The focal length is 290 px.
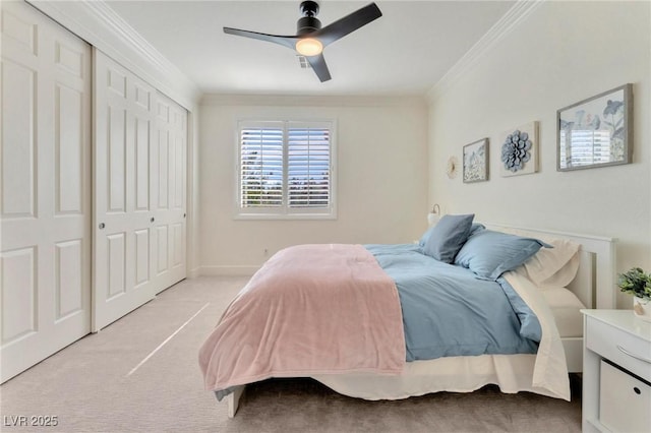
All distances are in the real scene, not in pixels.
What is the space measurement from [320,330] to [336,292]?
0.21m

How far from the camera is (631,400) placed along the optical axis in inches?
47.9

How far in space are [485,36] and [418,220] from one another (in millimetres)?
2541

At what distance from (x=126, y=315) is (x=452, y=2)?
4.09 metres

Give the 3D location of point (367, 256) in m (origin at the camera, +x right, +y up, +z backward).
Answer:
(0.34, -0.32, -2.36)

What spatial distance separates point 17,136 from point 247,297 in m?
1.88

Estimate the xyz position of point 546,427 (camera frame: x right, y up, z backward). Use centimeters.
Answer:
(112, -107, -148)

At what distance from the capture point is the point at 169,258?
3846mm

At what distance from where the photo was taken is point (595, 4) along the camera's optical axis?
5.81 feet

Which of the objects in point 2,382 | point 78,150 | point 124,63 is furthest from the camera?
point 124,63

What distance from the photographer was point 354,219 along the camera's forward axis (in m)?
4.60

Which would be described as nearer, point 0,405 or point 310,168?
point 0,405

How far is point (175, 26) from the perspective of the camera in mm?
2719

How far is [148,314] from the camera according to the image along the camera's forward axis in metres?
2.96

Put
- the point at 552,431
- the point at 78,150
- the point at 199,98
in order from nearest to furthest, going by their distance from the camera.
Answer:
the point at 552,431 < the point at 78,150 < the point at 199,98

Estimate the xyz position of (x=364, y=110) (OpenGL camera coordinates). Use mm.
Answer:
(607, 1646, -4527)

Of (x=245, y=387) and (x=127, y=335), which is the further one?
(x=127, y=335)

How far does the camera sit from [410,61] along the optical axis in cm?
336

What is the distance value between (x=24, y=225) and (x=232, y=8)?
2.22 m

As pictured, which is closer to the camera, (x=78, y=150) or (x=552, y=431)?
(x=552, y=431)

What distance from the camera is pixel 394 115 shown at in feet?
14.9

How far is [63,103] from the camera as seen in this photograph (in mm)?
2238

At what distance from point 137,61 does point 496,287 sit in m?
3.84
